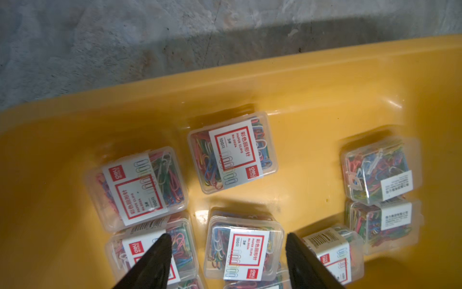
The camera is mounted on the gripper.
**If someone wants to set a spoon beside the red label seen at (116, 171) on the side opposite the gripper, which side, right or left, in the camera's view should they use?**
left

**Which answer, left or right, is the mistaken side of the gripper where the red label seen at (116, 171) sits in the camera view?**
right

